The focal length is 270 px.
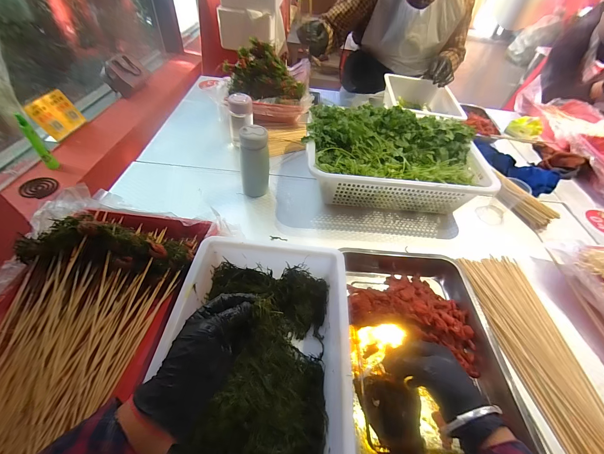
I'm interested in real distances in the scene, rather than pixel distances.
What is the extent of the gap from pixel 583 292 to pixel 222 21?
68.37 inches

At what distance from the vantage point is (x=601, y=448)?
1.197 feet

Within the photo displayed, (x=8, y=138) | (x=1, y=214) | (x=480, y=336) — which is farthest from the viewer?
(x=8, y=138)

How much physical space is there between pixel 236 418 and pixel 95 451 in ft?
0.531

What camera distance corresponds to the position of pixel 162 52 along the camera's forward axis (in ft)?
5.549

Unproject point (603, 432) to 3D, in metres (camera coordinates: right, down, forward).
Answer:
(0.430, 0.294, 0.381)

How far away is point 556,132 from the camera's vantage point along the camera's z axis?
947 millimetres

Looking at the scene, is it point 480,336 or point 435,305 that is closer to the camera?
point 480,336

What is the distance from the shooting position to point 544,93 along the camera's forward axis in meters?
1.245

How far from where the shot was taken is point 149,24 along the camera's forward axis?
182.5cm

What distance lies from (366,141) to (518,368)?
550mm

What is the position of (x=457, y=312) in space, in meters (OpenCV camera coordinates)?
(0.280, 0.155, 0.480)

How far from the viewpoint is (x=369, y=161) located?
0.662 metres

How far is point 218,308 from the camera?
1.039ft

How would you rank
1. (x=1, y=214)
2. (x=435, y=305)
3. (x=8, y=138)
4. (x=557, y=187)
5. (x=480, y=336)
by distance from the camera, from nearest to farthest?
(x=480, y=336)
(x=435, y=305)
(x=1, y=214)
(x=557, y=187)
(x=8, y=138)

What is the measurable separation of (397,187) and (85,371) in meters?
0.612

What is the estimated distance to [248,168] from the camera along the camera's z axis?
597mm

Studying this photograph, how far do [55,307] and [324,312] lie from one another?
379mm

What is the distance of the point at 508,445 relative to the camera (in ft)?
0.848

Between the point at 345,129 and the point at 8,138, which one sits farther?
the point at 8,138

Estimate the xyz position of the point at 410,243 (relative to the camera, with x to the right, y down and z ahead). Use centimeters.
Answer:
(24.7, 3.7, 60.6)

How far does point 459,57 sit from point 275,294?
3.859 ft

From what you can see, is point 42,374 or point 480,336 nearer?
point 42,374
